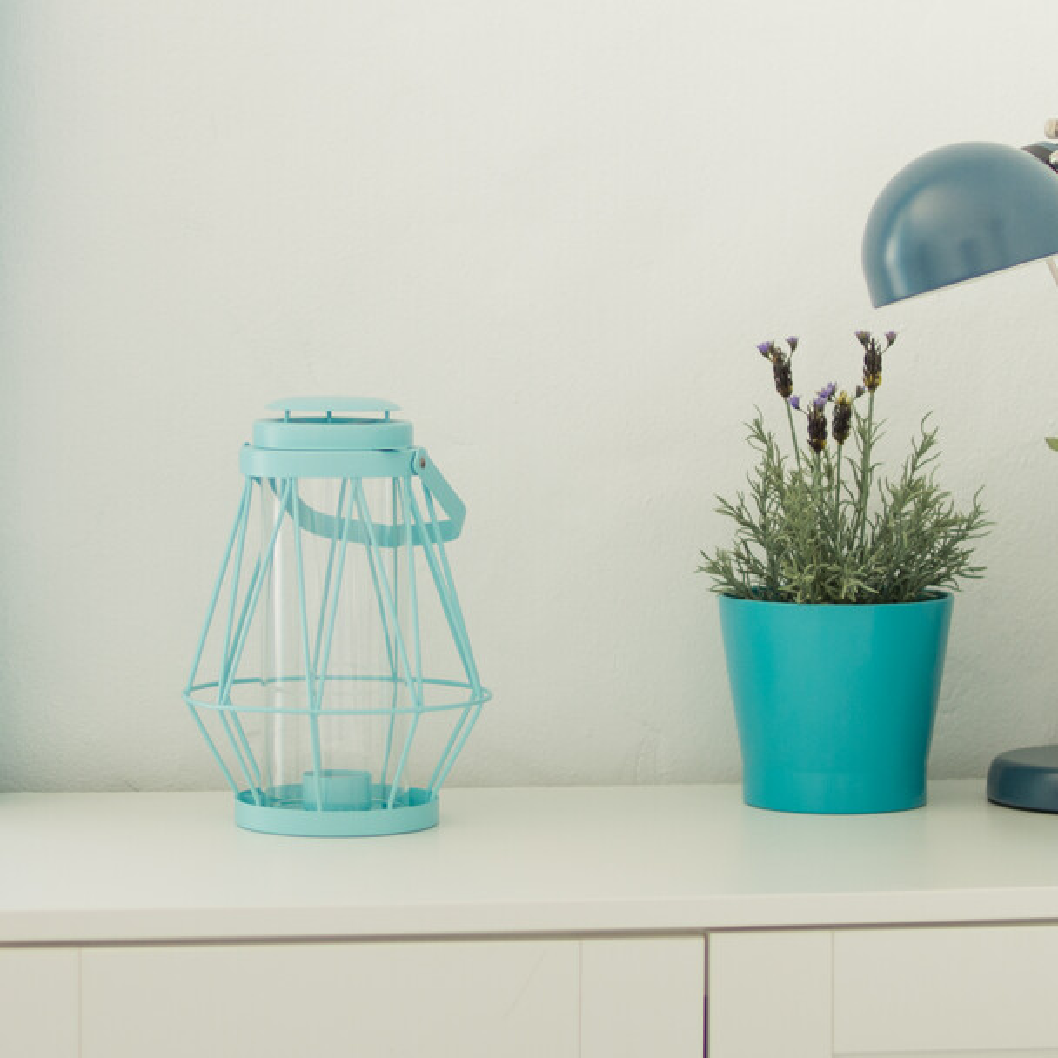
(1) Are the camera and the lantern base tray at (333, 818) less than 3 ft apart? Answer yes or no.
Solution: No
(2) Tell me the distance from the camera to the lantern lid at (333, 425). Measure in feet.
Solution: 4.8
(3) distance from camera to the spot at (910, 662)? Measure in feet.
Solution: 5.0
(4) Depth to the turquoise plant pot at (836, 700), please. Measure in feet.
Solution: 4.9
(5) What's the depth of the spot at (329, 757) in this frame? Measure in feet.
Solution: 4.9
(6) Estimate how far from the lens the spot at (1051, 498) is. Measure in feet.
Solution: 5.5
(7) Distance from the lantern lid at (333, 425) to the spot at (549, 776)? Measure in feet.
Solution: 1.0
(8) What is the distance between the camera and the spot at (549, 776)? Measure in feet.
Solution: 5.4
